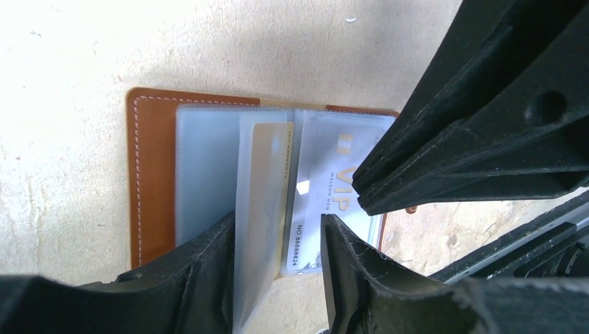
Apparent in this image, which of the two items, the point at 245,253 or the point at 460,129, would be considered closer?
the point at 460,129

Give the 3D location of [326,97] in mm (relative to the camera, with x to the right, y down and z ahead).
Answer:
(16, -41, 175)

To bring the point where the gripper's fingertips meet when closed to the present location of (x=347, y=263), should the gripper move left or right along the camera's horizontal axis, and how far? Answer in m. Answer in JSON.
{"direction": "right", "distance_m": 0.022}

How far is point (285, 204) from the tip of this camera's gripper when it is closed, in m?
0.02

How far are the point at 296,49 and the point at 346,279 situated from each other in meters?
0.12

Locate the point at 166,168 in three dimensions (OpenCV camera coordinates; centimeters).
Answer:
(-5.5, 0.0, 12.5)

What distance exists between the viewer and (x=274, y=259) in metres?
0.16

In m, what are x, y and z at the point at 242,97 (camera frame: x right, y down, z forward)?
(-0.029, -0.036, 0.152)

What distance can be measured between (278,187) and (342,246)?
0.195ft

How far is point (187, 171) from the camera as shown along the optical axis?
0.12 m

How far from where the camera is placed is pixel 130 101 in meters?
0.12

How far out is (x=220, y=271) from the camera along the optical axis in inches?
4.26

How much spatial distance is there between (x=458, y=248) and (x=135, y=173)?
0.27 m

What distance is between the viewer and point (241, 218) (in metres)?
0.12

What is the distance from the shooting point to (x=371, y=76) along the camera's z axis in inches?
7.34

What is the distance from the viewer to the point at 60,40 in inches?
4.55

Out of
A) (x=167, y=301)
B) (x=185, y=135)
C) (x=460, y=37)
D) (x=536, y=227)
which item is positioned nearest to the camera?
(x=167, y=301)

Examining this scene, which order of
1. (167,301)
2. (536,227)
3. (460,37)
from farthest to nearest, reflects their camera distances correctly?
(536,227) → (460,37) → (167,301)

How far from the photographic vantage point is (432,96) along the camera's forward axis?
0.341 ft

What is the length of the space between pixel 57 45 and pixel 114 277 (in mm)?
104

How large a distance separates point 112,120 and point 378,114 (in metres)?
0.14

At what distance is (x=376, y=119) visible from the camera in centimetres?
17.6

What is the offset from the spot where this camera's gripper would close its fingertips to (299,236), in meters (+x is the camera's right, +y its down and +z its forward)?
(0.008, 0.014, 0.021)

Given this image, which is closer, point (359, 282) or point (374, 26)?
point (359, 282)

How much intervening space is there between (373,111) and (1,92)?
179 millimetres

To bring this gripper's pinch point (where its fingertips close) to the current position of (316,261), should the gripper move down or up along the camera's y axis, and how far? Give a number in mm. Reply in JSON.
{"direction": "down", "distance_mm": 31}

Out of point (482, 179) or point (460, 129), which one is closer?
point (460, 129)
